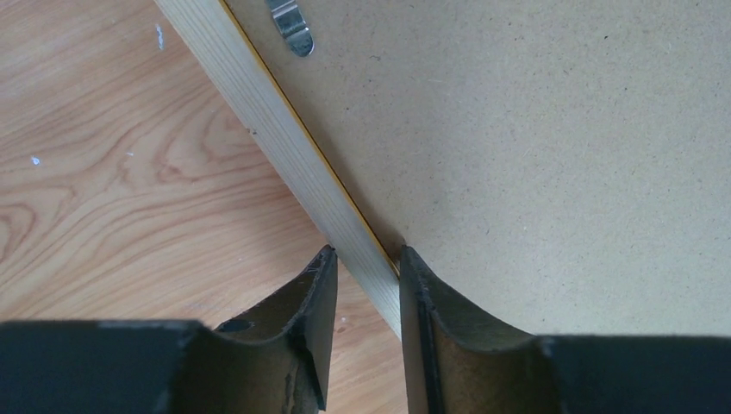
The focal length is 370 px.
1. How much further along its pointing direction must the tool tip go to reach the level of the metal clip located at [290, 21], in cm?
Close to 3.4 cm.
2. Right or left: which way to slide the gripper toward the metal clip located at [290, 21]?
Easy: left.
